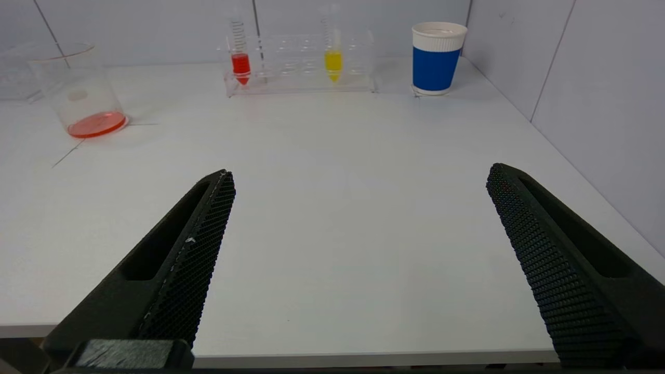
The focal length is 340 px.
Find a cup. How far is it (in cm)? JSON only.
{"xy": [437, 35], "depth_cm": 45.9}
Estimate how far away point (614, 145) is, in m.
0.309
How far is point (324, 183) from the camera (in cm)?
35.4
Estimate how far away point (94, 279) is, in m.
0.266
